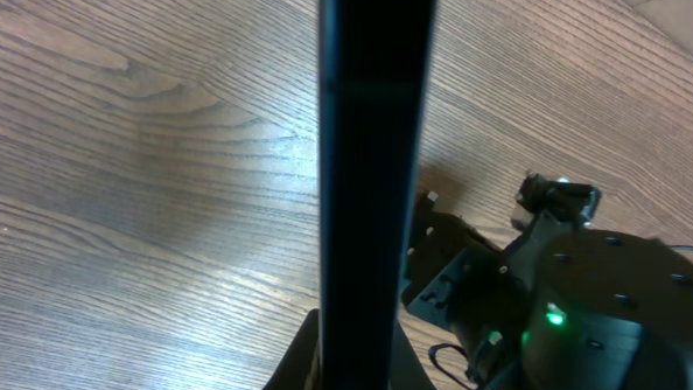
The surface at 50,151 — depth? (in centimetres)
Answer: 26.4 cm
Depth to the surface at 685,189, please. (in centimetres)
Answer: 45.2 cm
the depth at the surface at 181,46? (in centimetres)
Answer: 27.7 cm
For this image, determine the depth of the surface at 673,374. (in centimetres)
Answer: 12.6 cm
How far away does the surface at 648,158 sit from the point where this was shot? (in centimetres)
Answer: 42.7 cm
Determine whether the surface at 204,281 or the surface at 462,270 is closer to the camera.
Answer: The surface at 462,270
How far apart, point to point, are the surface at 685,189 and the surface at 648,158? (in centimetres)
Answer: 7.6 cm
